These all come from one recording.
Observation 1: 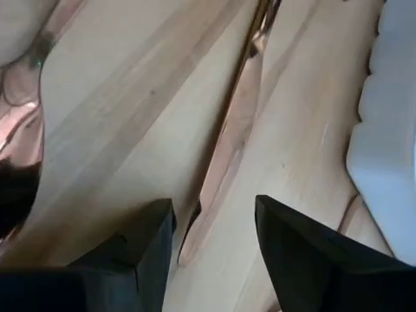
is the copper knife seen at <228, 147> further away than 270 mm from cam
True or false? false
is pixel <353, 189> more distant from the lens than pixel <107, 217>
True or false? true
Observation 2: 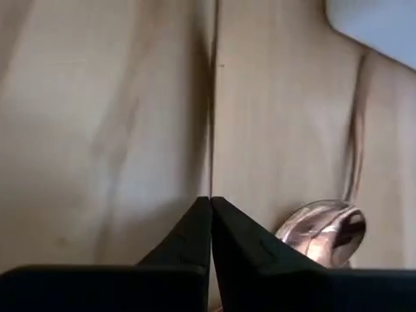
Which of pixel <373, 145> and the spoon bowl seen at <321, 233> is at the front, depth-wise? the spoon bowl seen at <321, 233>
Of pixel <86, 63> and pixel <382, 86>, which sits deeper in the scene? pixel <382, 86>
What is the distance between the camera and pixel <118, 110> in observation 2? 106 mm
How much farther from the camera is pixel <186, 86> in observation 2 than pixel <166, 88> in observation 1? 23 mm
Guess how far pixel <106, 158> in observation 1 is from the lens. 84 mm
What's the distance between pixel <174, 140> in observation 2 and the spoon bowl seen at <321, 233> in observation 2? 79 mm
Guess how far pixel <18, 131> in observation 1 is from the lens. 63 mm
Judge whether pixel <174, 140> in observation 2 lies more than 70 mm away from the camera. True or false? true
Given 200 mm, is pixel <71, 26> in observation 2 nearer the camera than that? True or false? true
